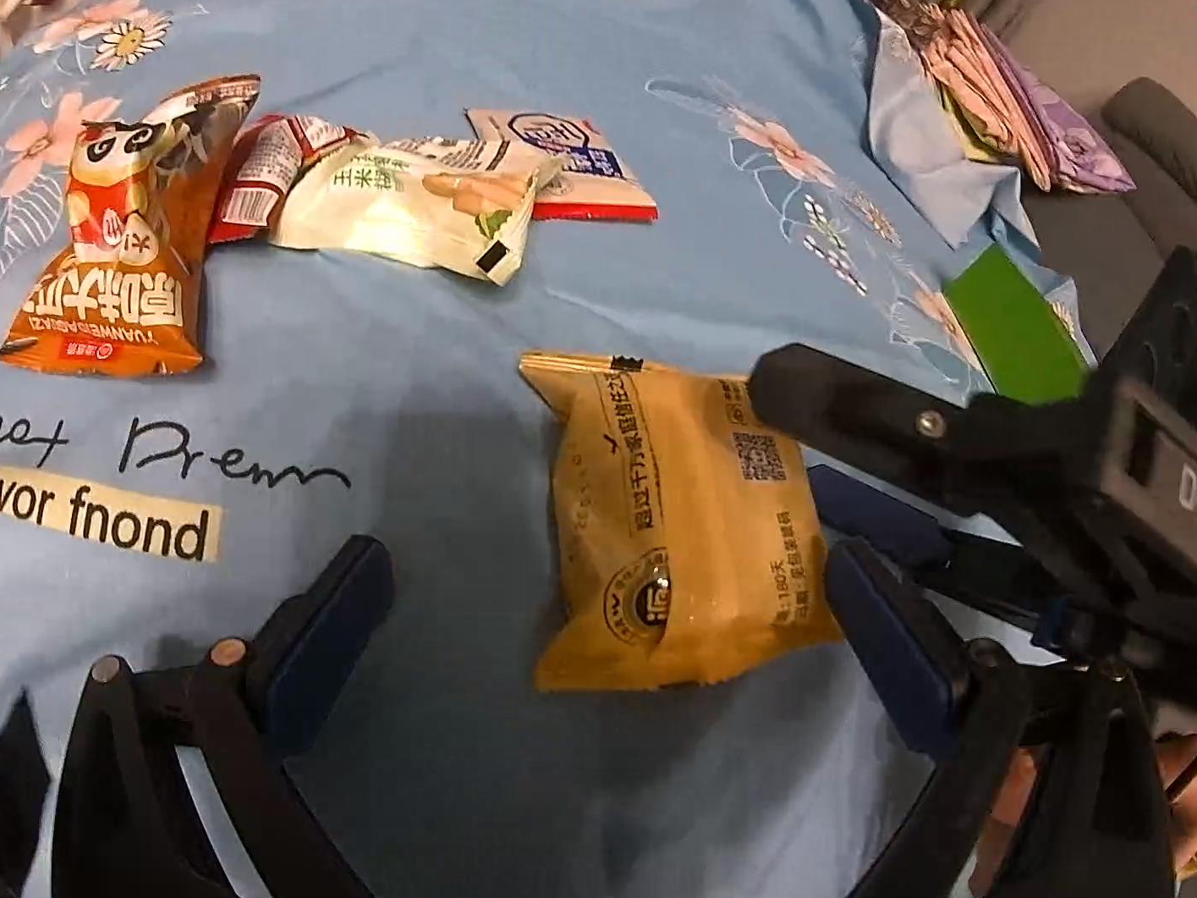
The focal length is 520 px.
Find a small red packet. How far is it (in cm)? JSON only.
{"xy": [263, 179], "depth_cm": 13.3}
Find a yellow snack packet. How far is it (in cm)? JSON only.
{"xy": [682, 526], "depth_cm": 10.6}
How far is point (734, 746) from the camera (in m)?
0.109
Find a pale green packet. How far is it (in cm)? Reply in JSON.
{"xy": [411, 205], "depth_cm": 14.9}
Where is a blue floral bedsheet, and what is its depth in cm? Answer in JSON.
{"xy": [445, 10], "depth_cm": 30.3}
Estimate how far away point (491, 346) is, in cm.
15.4
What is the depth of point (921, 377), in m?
0.261
